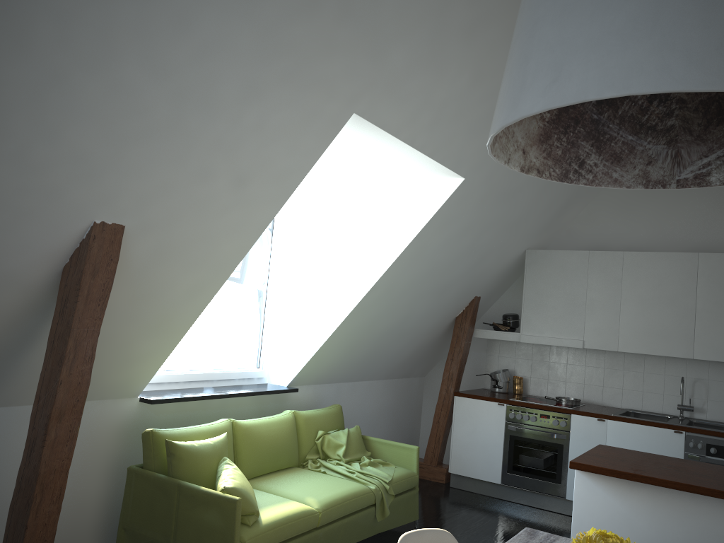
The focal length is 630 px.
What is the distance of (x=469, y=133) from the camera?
4.00 m

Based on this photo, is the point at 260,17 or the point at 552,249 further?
the point at 552,249

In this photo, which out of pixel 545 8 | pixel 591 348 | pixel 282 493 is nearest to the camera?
pixel 545 8

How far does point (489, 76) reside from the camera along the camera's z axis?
145 inches

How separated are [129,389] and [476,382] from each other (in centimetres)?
405

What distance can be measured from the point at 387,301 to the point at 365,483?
144cm

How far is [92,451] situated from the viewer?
11.7ft

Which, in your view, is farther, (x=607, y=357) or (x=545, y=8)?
(x=607, y=357)

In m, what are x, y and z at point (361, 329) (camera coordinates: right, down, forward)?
(0.00, 0.47, 5.12)

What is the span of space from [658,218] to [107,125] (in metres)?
5.23

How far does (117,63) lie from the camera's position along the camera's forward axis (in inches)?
87.8

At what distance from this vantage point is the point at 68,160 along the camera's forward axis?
7.82ft

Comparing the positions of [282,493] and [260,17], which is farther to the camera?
[282,493]

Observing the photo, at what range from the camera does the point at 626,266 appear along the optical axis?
18.5ft

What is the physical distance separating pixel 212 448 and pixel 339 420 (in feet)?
5.26

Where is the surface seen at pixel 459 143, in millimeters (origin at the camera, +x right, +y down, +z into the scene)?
(622, -817, 4012)

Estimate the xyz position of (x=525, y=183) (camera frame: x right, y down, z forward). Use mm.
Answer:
(1321, -710, 5059)

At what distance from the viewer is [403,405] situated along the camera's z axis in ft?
22.0

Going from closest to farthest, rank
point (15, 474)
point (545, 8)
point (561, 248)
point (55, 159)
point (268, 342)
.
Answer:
point (545, 8) → point (55, 159) → point (15, 474) → point (268, 342) → point (561, 248)

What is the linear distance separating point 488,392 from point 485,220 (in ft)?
6.90

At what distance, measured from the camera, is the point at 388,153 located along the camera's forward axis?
3.91m

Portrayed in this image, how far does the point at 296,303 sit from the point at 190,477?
1897 millimetres

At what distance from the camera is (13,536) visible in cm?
272
